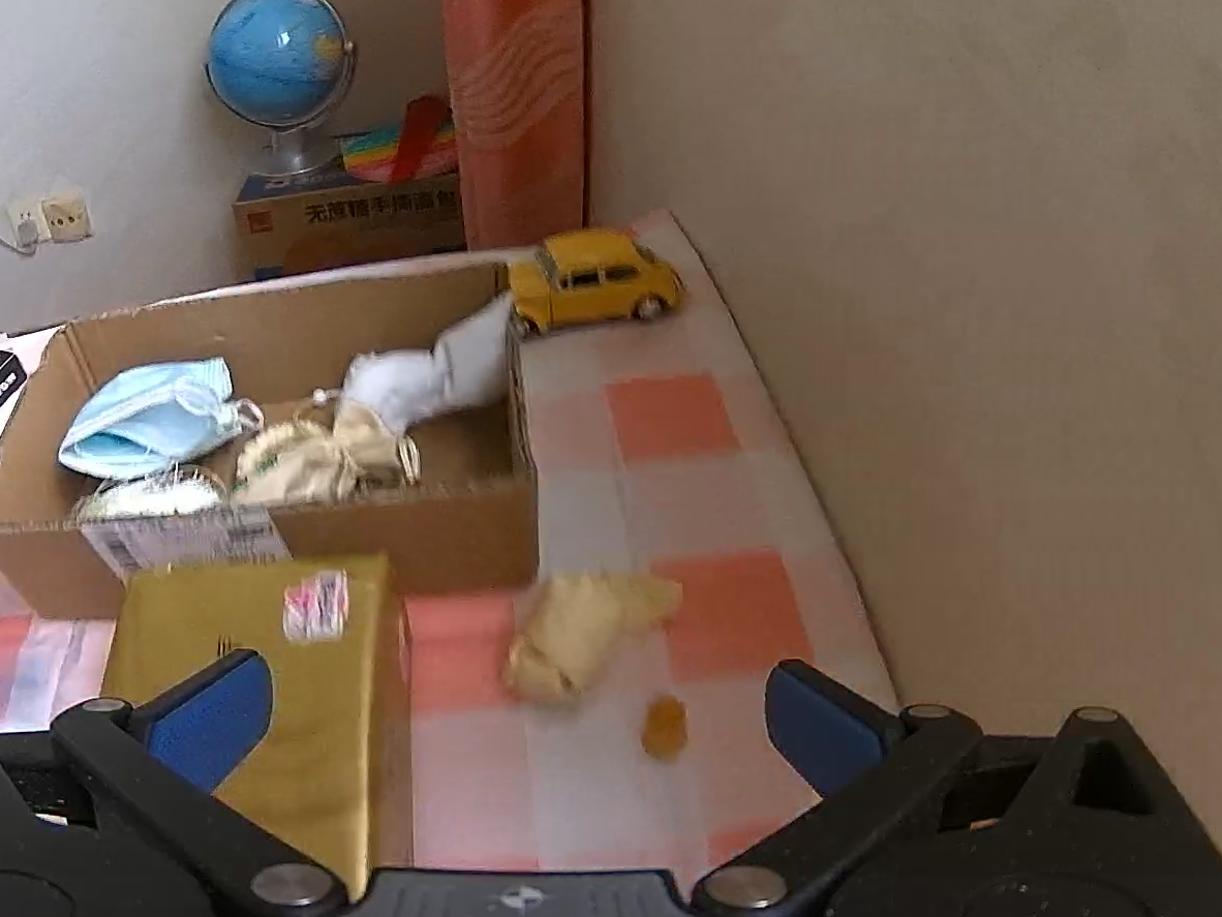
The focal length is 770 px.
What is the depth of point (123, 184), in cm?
113.9
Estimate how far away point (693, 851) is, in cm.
22.7
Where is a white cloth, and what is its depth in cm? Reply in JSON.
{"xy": [435, 375], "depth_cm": 33.3}
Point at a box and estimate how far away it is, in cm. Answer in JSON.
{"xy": [446, 530], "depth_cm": 26.8}
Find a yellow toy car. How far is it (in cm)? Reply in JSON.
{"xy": [596, 277], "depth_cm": 40.2}
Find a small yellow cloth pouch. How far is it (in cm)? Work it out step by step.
Pixel: (580, 629)
Edge pixels: (545, 581), (613, 659)
Apparent size = sqrt((613 - 545)^2 + (659 - 581)^2) = 103 px
True size ≈ 3.6 cm
Depth = focal length * true size / apparent size = 770 * 3.6 / 103 = 26.9 cm
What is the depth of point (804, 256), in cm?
31.9
